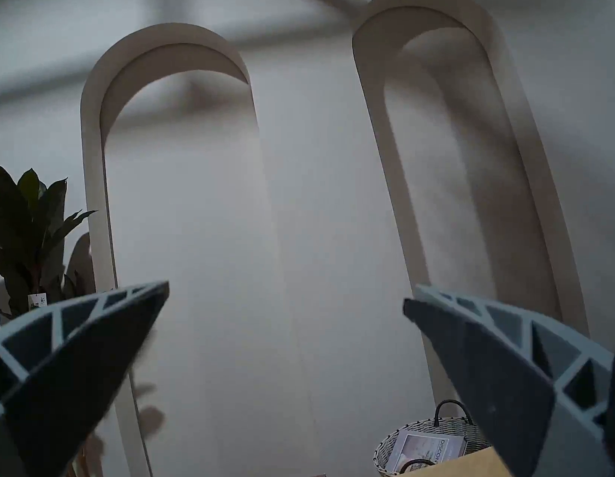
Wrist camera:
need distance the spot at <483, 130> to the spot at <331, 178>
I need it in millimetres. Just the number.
888
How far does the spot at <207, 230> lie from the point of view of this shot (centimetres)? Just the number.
169.1
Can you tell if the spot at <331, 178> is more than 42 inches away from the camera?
yes
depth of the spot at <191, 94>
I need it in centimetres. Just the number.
171.7
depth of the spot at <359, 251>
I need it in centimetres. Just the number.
154.0
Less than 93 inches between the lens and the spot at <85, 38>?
yes
